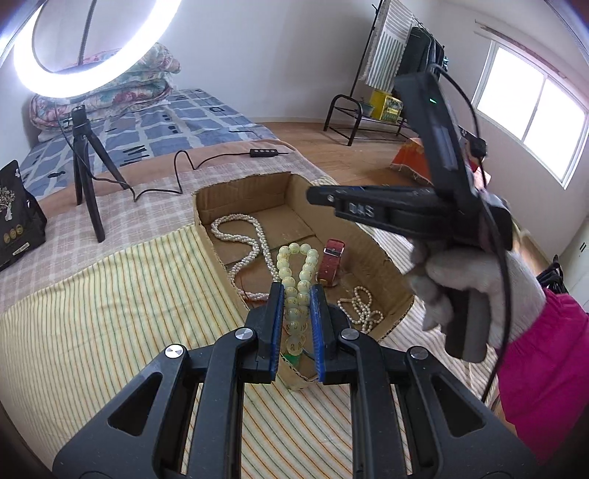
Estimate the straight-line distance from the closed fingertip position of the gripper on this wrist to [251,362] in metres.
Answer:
0.066

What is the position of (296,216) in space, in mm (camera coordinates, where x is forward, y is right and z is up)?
(361, 1, 27)

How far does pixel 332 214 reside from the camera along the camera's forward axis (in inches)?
12.36

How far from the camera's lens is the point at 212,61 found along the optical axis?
1.116 meters

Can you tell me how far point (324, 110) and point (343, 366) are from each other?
7.499 feet

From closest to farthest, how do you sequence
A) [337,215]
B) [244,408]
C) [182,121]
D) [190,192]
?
[337,215] < [244,408] < [190,192] < [182,121]

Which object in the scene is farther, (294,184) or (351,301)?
(294,184)

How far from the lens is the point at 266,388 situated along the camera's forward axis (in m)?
0.179

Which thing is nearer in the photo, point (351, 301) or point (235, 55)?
point (351, 301)

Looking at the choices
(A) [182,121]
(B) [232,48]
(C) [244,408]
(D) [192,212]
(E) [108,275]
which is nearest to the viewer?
(C) [244,408]

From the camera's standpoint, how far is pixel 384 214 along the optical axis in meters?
0.114

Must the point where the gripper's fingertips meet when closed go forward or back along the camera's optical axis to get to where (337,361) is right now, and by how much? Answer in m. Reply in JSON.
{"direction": "back", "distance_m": 0.064}

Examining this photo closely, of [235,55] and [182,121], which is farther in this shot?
[235,55]

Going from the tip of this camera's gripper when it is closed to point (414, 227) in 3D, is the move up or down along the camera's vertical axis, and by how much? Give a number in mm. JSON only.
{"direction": "up", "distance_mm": 38}

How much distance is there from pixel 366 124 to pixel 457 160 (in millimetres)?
2540

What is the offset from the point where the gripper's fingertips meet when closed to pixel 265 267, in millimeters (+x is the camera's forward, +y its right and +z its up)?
(148, -37, -8)

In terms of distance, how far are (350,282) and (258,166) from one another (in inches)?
12.32

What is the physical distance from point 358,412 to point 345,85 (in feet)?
7.923

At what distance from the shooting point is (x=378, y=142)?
204.3 cm

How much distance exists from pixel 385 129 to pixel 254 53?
6.163 ft

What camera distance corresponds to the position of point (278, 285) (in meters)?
0.115

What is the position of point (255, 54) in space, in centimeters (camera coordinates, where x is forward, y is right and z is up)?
(124.1, -29.0, 128.0)

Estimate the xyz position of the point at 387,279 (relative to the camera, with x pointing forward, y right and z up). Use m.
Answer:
(0.261, 0.113, -0.057)

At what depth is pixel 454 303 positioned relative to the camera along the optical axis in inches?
4.86

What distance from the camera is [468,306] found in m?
0.114

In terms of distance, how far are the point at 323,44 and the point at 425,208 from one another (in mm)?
2073

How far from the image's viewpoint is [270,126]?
1.662 m
